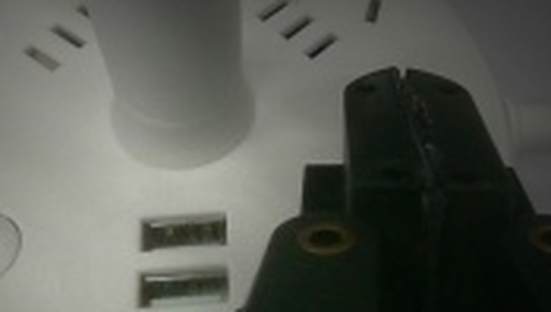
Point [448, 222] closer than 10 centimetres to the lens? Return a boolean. True
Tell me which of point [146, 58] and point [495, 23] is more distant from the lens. Point [495, 23]
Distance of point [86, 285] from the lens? 10.4 centimetres
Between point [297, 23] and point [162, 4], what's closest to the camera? Point [162, 4]
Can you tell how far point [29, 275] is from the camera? 10.5 centimetres
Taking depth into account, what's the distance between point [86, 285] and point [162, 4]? 4.3 centimetres
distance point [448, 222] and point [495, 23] 11.4 centimetres
